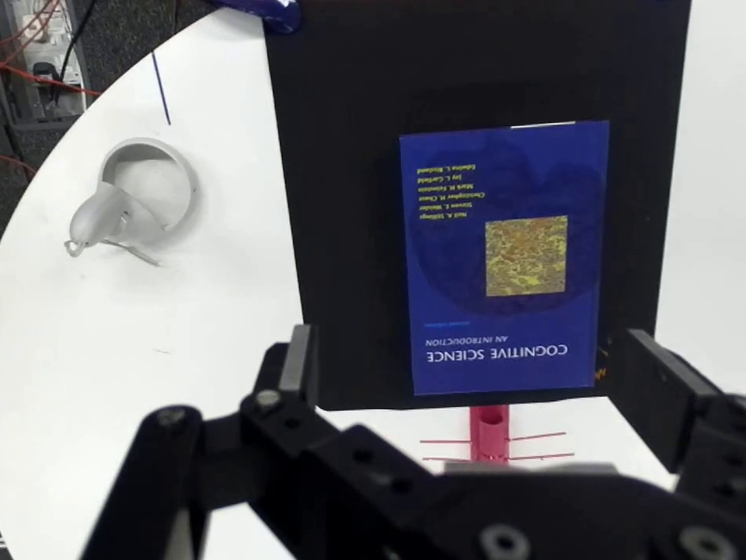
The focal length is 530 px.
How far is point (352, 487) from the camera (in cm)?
8.4
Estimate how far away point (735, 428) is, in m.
0.11
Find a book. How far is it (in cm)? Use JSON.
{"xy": [503, 185], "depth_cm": 47.6}
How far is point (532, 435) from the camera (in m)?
0.60
